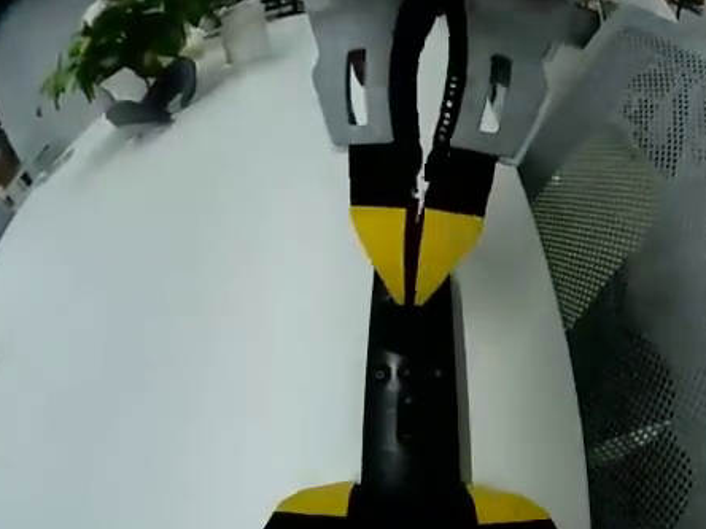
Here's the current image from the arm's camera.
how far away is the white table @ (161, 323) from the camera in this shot Along the camera's viewing axis, the white table @ (161, 323) is 19.7 centimetres out.
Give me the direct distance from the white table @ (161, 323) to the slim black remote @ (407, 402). Straight-line distance, the white table @ (161, 323) to the slim black remote @ (407, 402): 17.0 centimetres.
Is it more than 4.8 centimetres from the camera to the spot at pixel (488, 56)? Yes
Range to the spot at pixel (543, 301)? The spot at pixel (543, 301) lies at roughly 15.9 centimetres from the camera.
